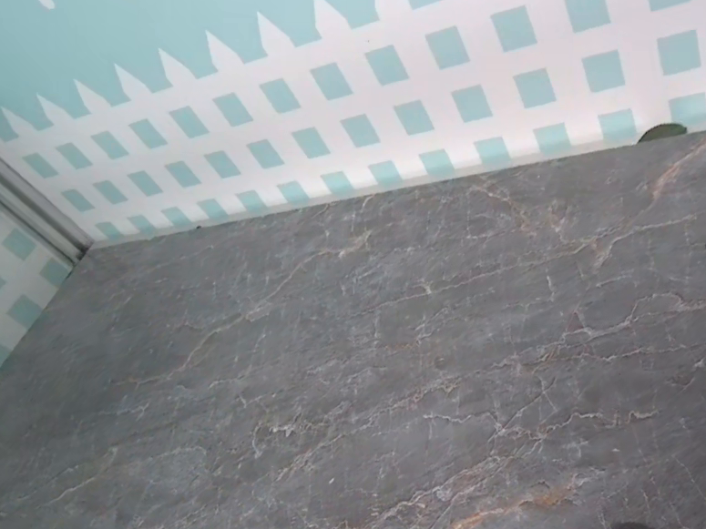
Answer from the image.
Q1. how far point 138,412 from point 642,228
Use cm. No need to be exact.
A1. 44cm

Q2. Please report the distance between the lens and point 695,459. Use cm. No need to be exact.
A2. 28cm

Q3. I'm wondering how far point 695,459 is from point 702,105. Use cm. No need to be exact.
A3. 31cm

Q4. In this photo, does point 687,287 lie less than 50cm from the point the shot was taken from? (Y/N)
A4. Y

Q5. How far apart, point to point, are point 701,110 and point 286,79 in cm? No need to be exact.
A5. 38cm

